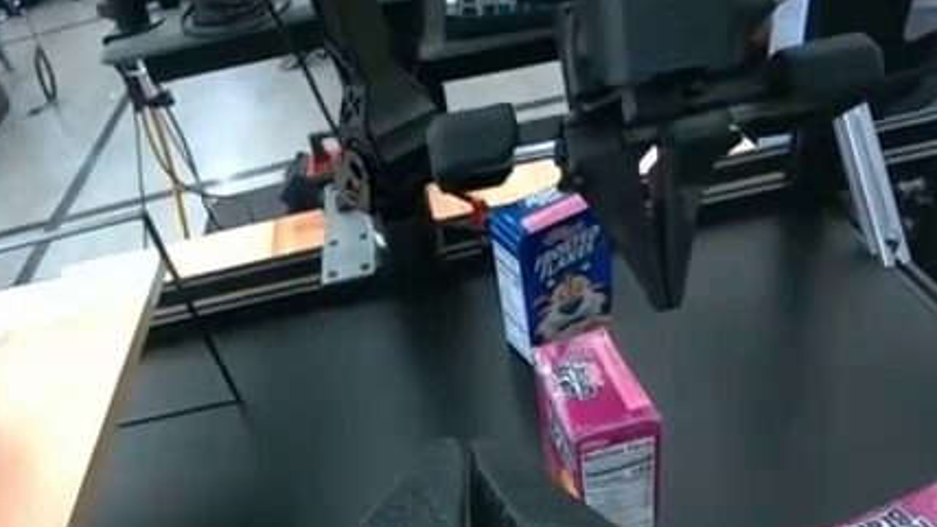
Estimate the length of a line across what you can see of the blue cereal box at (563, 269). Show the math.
Real size ~ 7.8 cm
Endpoints: (499, 281), (609, 262)
Size in pixels = sqrt((609 - 499)**2 + (281 - 262)**2) = 112 px
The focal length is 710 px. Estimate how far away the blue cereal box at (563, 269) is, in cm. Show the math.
Depth = focal length * real size / size in pixels = 710 * 7.8 / 112 = 49.4 cm
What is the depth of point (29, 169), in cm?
327.8
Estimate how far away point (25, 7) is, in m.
4.834
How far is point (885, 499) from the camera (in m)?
0.397
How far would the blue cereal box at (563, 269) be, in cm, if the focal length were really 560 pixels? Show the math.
Depth = focal length * real size / size in pixels = 560 * 7.8 / 112 = 39.0 cm
